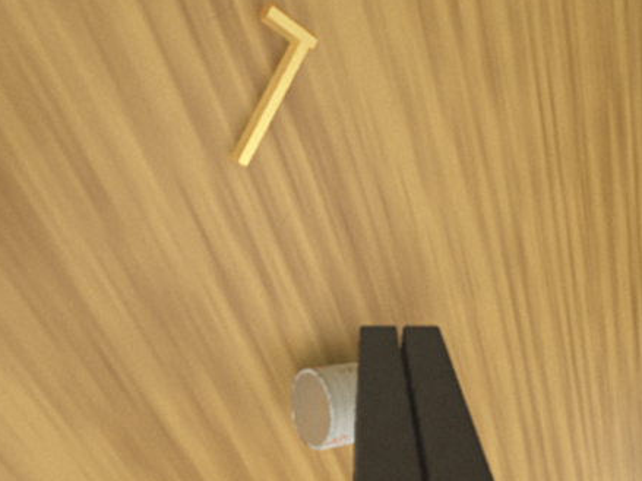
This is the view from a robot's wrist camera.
Prompt: What distance separates the hex key near x=278, y=81 from the camera?
Response: 21.8 cm

Prompt: Depth of the point at x=256, y=148 from the viewer?
Response: 22.8 cm

Prompt: Would you say the point at x=239, y=3 or the point at x=316, y=256 is farther from the camera?
Response: The point at x=316, y=256

Prompt: Less than 10 cm from the camera: is that where the point at x=201, y=160 is?
Response: No

Prompt: how far apart the hex key near x=278, y=81 and the point at x=316, y=256
Response: 7.4 cm

Prompt: What distance is the point at x=326, y=184 from the camera at?
Response: 24.8 cm

Prompt: Estimate the distance from the camera to the point at x=154, y=266.
Response: 22.1 cm

